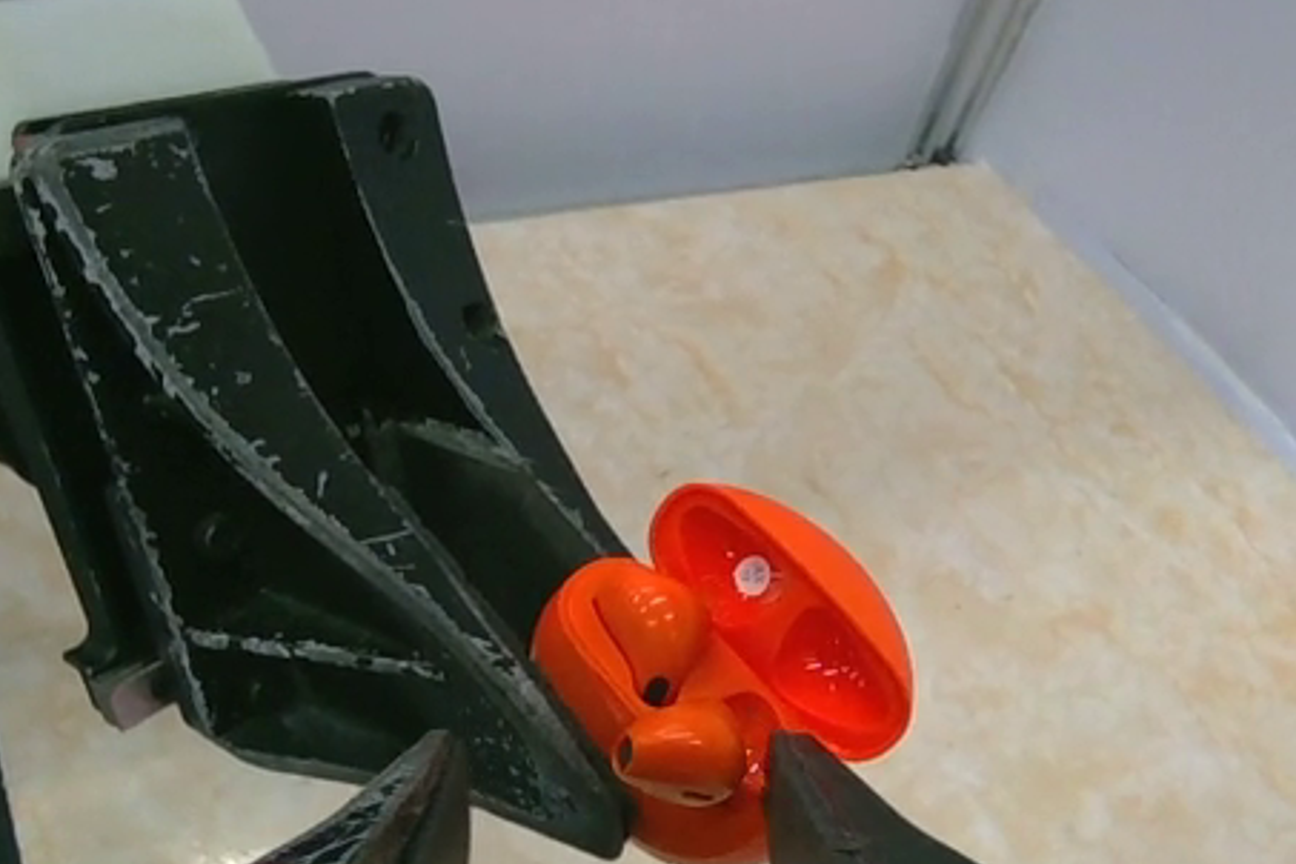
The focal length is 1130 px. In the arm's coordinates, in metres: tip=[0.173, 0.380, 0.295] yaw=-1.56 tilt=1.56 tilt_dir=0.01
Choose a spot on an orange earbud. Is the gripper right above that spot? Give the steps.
Orange earbud: pixel (676, 750)
Spot straight below the gripper: (619, 772)
Gap right in the picture ≈ 0.006 m
Gap up in the picture ≈ 0.000 m
Picture right, in the arm's axes = (cos(yaw), sin(yaw)) = (cos(-1.56), sin(-1.56)) = (0.011, -1.000)
Picture up, in the arm's axes = (-sin(yaw), cos(yaw)) = (1.000, 0.011)
Move = gap right · picture right + gap up · picture up = 0.006 · (0.011, -1.000) + 0.000 · (1.000, 0.011) = (0.000, -0.006) m
Target = tip + move = (0.173, 0.380) + (0.000, -0.006) = (0.173, 0.374) m
Distance to move = √(0.000² + (-0.006)²) = 0.006 m
Lined up (within 0.02 m)? 0.006 < 0.02, so yes
